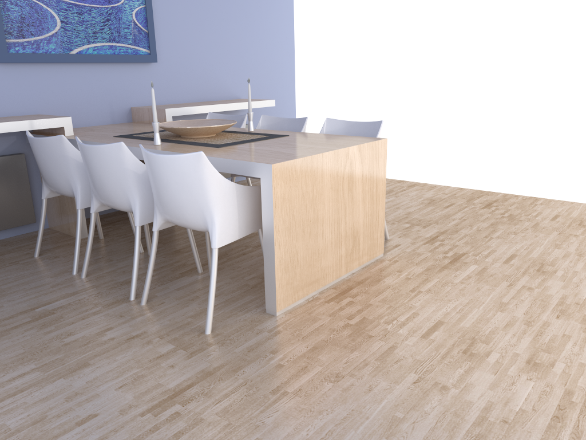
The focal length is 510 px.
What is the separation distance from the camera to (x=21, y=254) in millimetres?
3278

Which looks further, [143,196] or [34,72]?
[34,72]

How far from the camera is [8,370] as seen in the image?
78.0 inches

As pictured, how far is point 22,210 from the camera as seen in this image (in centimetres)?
360

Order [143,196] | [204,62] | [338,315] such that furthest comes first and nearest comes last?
[204,62] → [143,196] → [338,315]

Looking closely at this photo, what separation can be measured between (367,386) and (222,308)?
0.90 m

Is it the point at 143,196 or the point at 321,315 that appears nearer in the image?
the point at 321,315

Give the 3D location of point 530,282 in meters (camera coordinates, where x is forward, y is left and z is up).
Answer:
(2.69, -1.26, -0.33)

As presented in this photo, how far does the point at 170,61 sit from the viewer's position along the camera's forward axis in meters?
4.45

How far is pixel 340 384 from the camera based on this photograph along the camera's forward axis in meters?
1.85

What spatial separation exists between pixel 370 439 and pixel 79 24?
3501 millimetres

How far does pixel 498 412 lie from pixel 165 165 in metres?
1.58

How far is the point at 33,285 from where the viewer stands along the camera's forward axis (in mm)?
2788

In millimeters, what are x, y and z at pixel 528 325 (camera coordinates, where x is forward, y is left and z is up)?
(2247, -1043, -465)

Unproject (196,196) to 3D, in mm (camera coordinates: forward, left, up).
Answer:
(2174, 413, 99)

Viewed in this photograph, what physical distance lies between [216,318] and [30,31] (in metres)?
2.50

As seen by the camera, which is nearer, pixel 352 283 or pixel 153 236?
pixel 153 236

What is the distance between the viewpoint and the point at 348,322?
231 centimetres

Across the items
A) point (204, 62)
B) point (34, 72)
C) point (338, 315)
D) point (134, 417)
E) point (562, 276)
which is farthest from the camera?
point (204, 62)

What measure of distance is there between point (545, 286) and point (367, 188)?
1055 millimetres

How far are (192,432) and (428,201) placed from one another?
127 inches

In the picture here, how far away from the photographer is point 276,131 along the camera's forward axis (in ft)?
11.1

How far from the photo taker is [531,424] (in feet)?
5.32
